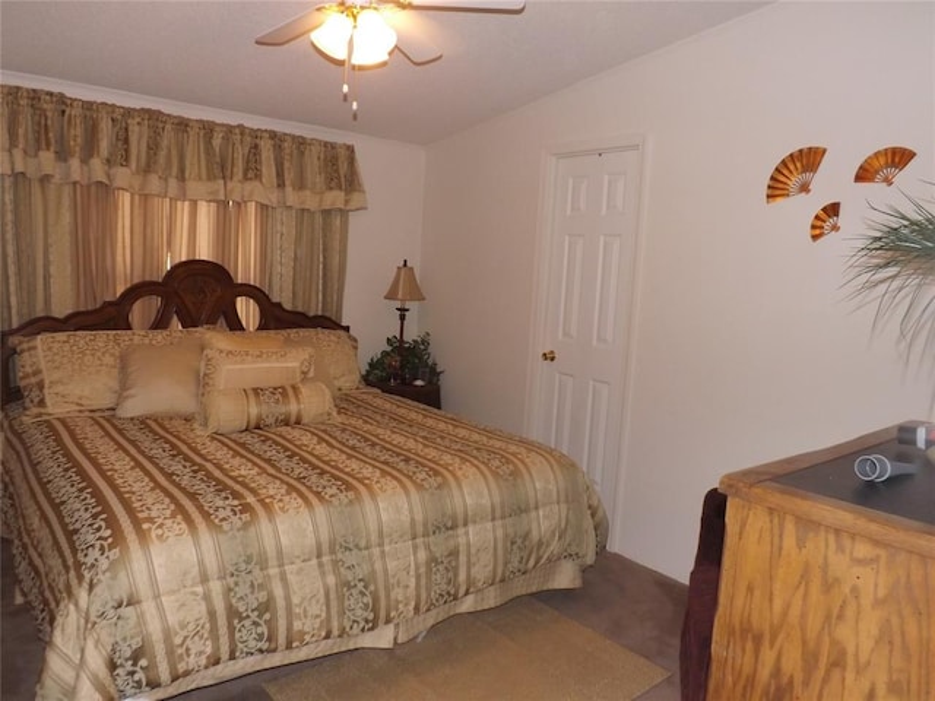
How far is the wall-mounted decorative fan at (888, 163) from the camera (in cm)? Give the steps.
Edge pixels: (853, 181), (916, 153)
Actual span ~ 24.5 cm
Span in pixels = sqrt((916 - 853)**2 + (181 - 153)**2) = 69 px
Focal length ~ 670 px
Depth = focal length * actual span / span in pixels = 670 * 24.5 / 69 = 237.9 cm
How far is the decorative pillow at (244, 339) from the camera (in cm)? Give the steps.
Edge pixels: (202, 339), (286, 341)
Actual span ~ 40.4 cm
Span in pixels = sqrt((286 - 202)**2 + (341 - 339)**2) = 84 px
Depth = focal length * actual span / span in pixels = 670 * 40.4 / 84 = 322.2 cm
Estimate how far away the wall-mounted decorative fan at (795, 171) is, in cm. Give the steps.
Edge pixels: (765, 201), (826, 149)
Actual span ~ 31.5 cm
Span in pixels = sqrt((826 - 765)**2 + (201 - 149)**2) = 80 px
Depth = focal length * actual span / span in pixels = 670 * 31.5 / 80 = 263.8 cm
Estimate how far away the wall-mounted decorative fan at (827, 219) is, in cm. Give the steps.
Edge pixels: (839, 201), (812, 241)
Actual span ~ 18.3 cm
Span in pixels = sqrt((839 - 812)**2 + (241 - 201)**2) = 48 px
Depth = focal length * actual span / span in pixels = 670 * 18.3 / 48 = 255.4 cm
